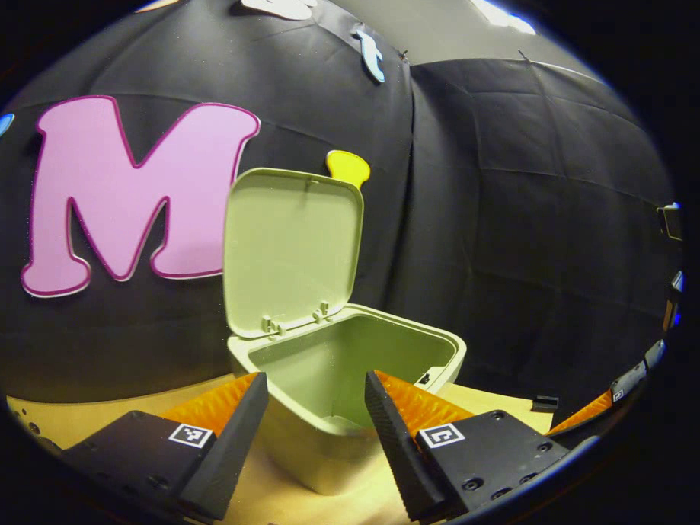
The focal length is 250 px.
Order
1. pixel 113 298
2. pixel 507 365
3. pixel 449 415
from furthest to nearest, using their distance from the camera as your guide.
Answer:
1. pixel 507 365
2. pixel 113 298
3. pixel 449 415

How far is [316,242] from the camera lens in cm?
27.9

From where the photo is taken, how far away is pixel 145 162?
193mm

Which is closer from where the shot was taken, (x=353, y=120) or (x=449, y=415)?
(x=449, y=415)

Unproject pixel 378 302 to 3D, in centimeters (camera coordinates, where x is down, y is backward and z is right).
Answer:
(16.8, -90.6, 11.2)

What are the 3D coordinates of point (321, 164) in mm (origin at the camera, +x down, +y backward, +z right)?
(-230, -462, -54)

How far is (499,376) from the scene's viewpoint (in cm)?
69.9

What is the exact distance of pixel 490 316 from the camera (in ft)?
2.427

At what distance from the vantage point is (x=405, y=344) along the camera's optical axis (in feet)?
0.945

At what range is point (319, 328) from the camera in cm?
28.7

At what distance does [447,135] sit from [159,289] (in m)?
1.072

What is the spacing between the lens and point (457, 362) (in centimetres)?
21.3

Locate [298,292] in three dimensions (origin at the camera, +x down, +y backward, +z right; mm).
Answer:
(40, -271, -59)

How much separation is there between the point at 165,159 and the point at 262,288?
0.737 feet

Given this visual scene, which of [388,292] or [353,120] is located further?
[388,292]

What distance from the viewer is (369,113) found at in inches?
21.91

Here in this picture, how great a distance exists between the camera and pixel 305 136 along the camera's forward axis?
40.3cm

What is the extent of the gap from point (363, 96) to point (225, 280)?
639 mm

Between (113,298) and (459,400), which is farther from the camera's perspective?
(459,400)

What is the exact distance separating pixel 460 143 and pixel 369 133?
462 mm

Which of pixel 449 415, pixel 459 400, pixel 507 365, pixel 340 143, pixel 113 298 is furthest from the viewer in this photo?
pixel 507 365

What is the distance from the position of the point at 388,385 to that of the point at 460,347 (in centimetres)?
16.1

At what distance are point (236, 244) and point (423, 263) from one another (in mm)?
764
